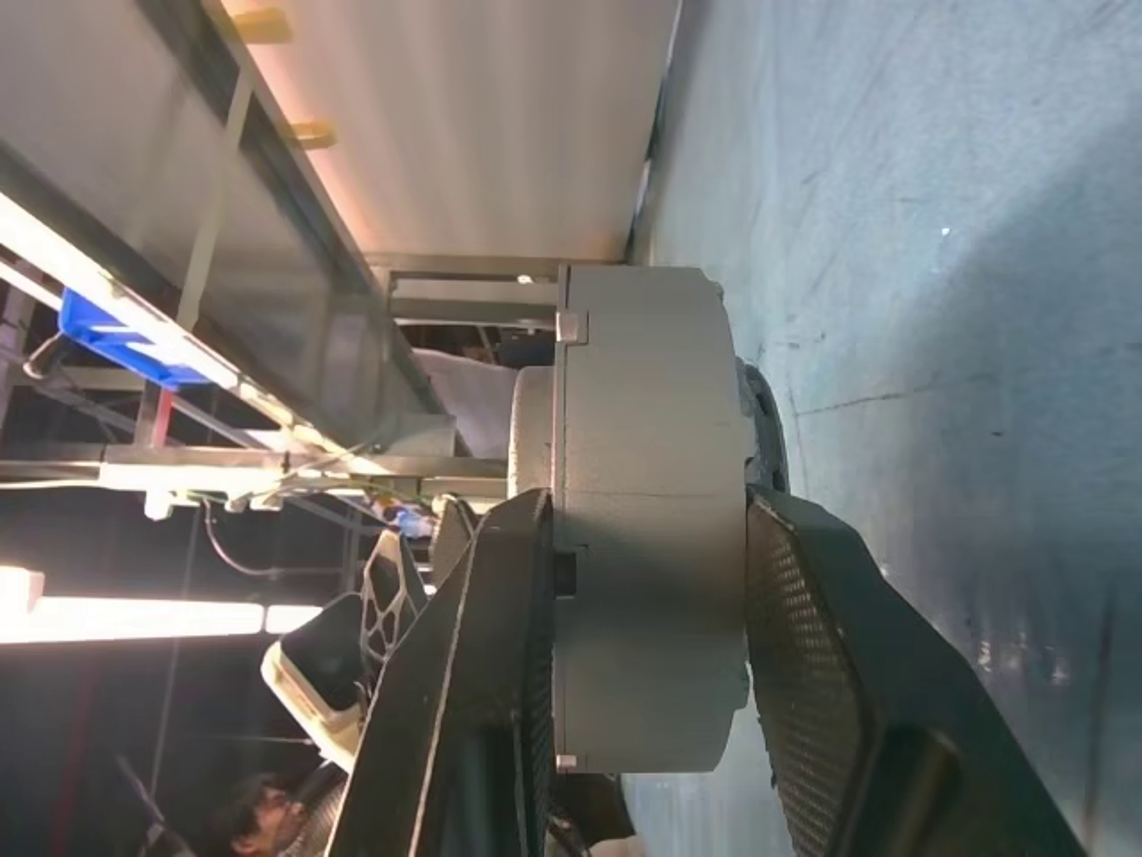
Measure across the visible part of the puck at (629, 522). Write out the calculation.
True size: about 7.6 cm
Edges: (626, 772), (633, 269)
Size in pixels = sqrt((633 - 626)^2 + (772 - 269)^2) = 503 px
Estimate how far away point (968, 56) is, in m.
0.143
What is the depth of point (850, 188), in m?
0.203
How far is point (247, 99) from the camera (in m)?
0.644
